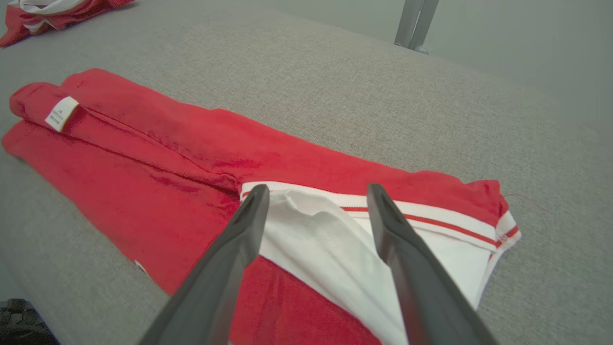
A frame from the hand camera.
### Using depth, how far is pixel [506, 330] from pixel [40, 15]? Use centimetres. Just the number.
65

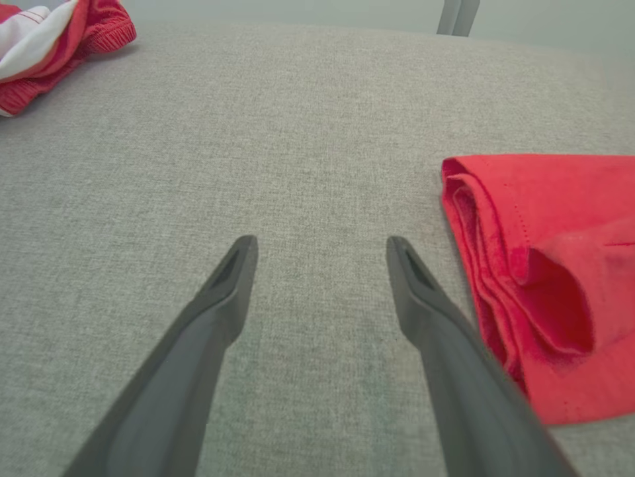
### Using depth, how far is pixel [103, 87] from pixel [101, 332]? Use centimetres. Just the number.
19

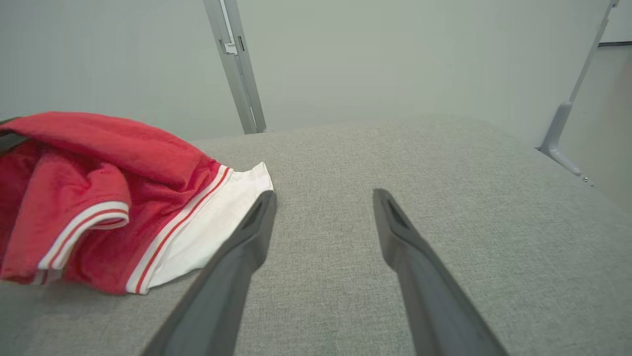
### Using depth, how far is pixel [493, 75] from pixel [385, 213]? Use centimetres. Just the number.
73

